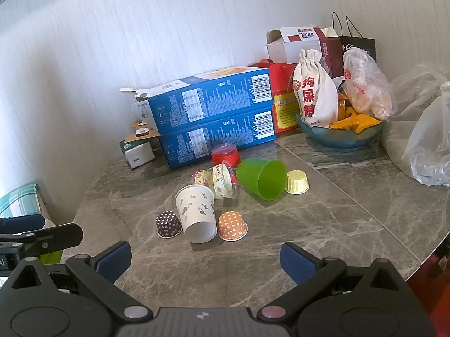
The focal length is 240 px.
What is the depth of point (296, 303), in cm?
6.0
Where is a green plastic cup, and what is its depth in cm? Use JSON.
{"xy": [265, 177], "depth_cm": 41.5}
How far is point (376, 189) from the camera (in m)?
0.362
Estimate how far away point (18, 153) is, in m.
0.708
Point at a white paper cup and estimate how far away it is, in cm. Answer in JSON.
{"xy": [195, 198], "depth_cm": 38.2}
